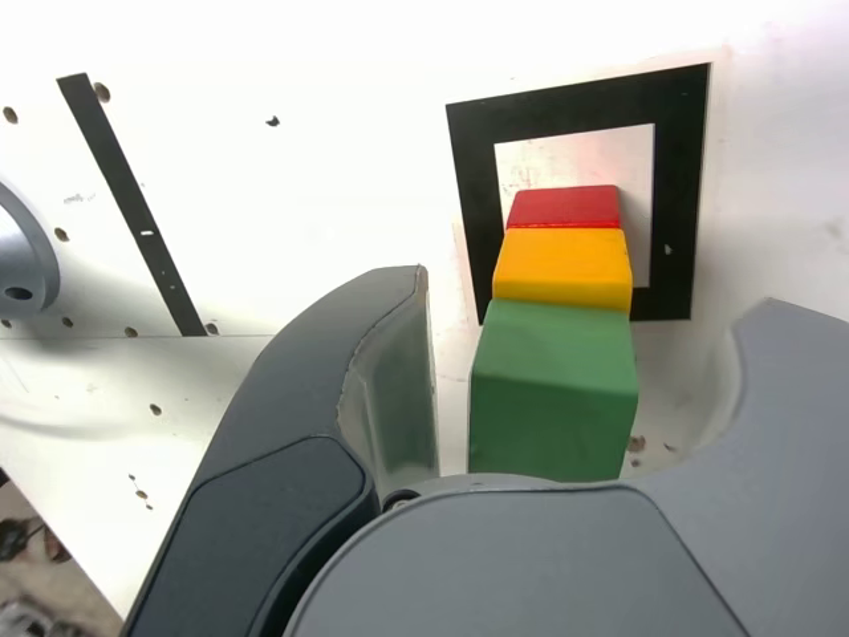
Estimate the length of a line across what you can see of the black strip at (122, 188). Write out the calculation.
True size: about 14.9 cm
Edge pixels: (70, 76), (192, 335)
Size in the image = sqrt((192 - 70)^2 + (335 - 76)^2) = 286 px
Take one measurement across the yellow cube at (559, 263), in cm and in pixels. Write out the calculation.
True size: about 4.0 cm
Edge pixels: (500, 257), (630, 271)
Size in the image = sqrt((630 - 500)^2 + (271 - 257)^2) = 131 px
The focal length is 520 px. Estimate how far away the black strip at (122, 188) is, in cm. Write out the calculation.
Depth = focal length * true size / size in the image = 520 * 14.9 / 286 = 27.1 cm
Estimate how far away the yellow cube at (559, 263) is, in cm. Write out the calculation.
Depth = focal length * true size / size in the image = 520 * 4.0 / 131 = 15.9 cm
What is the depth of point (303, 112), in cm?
22.9
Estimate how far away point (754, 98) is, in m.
0.184
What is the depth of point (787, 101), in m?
0.182
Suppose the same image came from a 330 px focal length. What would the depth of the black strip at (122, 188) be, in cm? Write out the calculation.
Depth = focal length * true size / size in the image = 330 * 14.9 / 286 = 17.2 cm
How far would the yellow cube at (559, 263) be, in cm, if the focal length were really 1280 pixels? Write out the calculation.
Depth = focal length * true size / size in the image = 1280 * 4.0 / 131 = 39.1 cm
